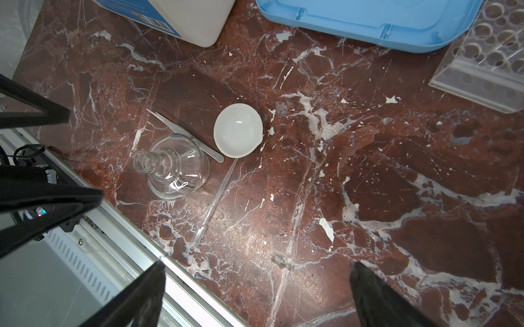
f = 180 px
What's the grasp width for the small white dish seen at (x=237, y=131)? It's about 6.6 centimeters across.
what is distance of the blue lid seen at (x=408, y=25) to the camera 20.9 centimeters or so.
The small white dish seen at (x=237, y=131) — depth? The small white dish seen at (x=237, y=131) sits about 24.4 centimeters away.
